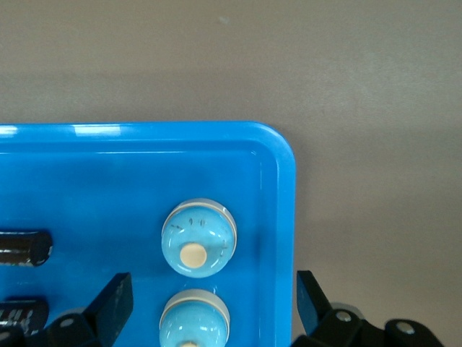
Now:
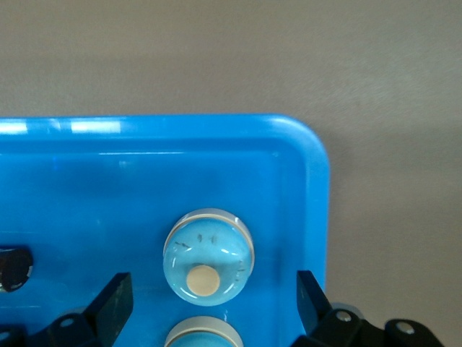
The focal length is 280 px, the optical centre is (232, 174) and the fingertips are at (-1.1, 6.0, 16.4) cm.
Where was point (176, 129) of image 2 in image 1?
[171, 133]
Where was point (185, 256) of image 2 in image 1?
[179, 237]
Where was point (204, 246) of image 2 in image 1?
[194, 228]
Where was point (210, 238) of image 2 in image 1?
[199, 222]
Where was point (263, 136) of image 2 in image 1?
[243, 139]
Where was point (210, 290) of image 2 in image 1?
[199, 263]
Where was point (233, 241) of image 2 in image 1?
[218, 224]
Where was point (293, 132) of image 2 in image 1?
[267, 136]
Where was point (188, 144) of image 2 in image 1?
[181, 145]
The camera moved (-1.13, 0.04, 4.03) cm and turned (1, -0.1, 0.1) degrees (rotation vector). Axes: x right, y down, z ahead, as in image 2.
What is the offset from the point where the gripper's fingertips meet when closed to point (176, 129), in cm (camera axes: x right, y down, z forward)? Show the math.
Match in image 1: (171, 133)
Lens distortion: small
Corrected for the turn = (171, 133) rotated by (-1, 0.1, -0.1) degrees = (172, 138)
Disparity in y = 138 - 129 = 9 px, too small to triangulate
Depth ≈ 16.6 cm
Right of the camera = (x - centre x) · depth / focal length = (176 - 232) · 16.6 / 280 = -3.3 cm
Down from the camera = (y - centre y) · depth / focal length = (129 - 174) · 16.6 / 280 = -2.7 cm
Offset = (right, down, depth) - fingertips = (-3.3, -2.7, 16.6) - (-1.1, 6.0, 16.4) = (-2.2, -8.7, 0.2) cm
If I closed now, would that point be between the fingertips? no
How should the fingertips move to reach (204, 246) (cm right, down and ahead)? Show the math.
Match in image 1: (194, 228)
Lens distortion: small
Corrected for the turn = (194, 228) rotated by (-1, 0.1, -0.1) degrees = (194, 233)
Disparity in y = 233 - 246 = -13 px
Pixels from centre = 233 - 174 = 59 px
Depth = (focal length · move down - pixels from centre · move ahead) / disparity = (280 · 0.04 - 59 · 4.03) / (-13) = (11.2 - 237.77) / (-13) = -226.57 / (-13) = 17.4 cm
Right of the camera = (x - centre x) · depth / focal length = (204 - 232) · 17.4 / 280 = -1.7 cm
Down from the camera = (y - centre y) · depth / focal length = (246 - 174) · 17.4 / 280 = 4.5 cm
Offset = (right, down, depth) - fingertips = (-1.7, 4.5, 17.4) - (-1.1, 6.0, 16.4) = (-0.6, -1.5, 1.0) cm
If I closed now, would that point be between the fingertips? maybe
